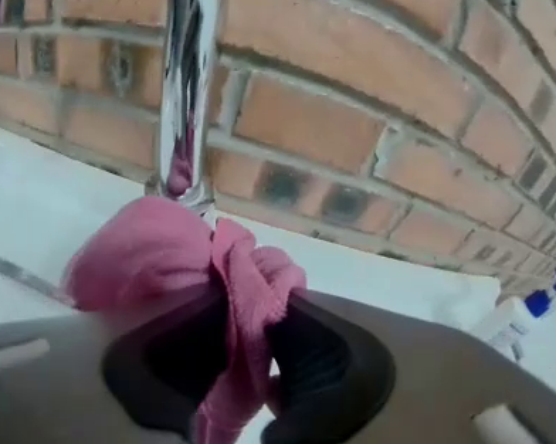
For the point at <302, 125> and the point at <315, 50>, which is farther from the camera?
the point at <302, 125>
How far from the curved chrome faucet seen at <185, 7> is the point at <315, 50>?
3.7 inches
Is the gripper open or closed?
The gripper is closed on the cloth.
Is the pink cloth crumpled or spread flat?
Crumpled
Out of the curved chrome faucet seen at <185, 7> and the point at <419, 168>, which is closer in?
the curved chrome faucet seen at <185, 7>
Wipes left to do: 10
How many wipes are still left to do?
There are 10 wipes left to do.
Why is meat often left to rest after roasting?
Resting helps the meat keep its juices when it is cut.
Is it the point at <271, 58> or the point at <436, 128> that's farther from the camera?
the point at <436, 128>
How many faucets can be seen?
One
